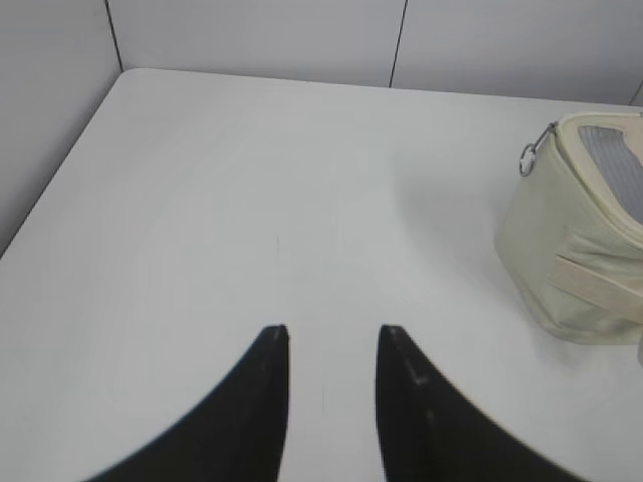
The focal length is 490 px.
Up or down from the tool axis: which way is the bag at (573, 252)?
down
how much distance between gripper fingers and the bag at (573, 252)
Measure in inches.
10.5 in
